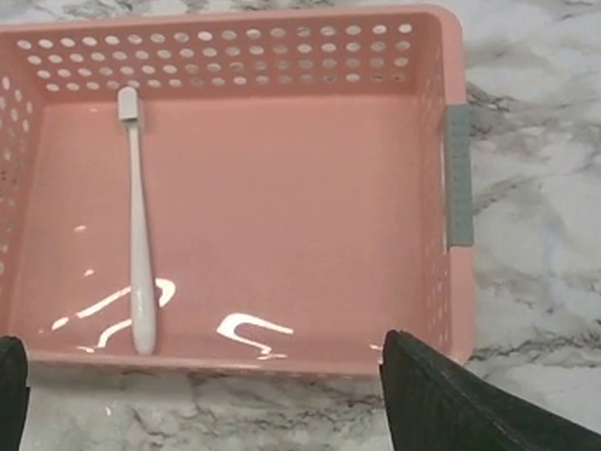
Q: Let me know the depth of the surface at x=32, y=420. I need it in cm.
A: roughly 41cm
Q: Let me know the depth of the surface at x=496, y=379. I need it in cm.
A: roughly 40cm
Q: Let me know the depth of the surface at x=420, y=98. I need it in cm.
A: roughly 46cm
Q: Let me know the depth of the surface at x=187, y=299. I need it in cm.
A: roughly 43cm
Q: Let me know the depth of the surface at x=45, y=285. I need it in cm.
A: roughly 44cm
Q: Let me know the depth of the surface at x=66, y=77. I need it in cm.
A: roughly 46cm
